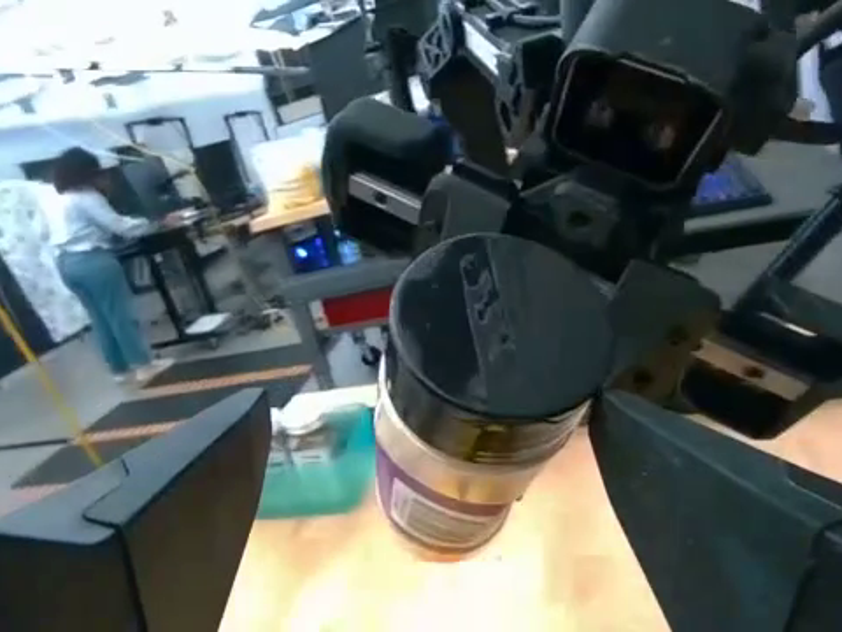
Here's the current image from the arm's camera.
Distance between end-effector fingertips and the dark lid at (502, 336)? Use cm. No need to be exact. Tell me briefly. 2 cm.
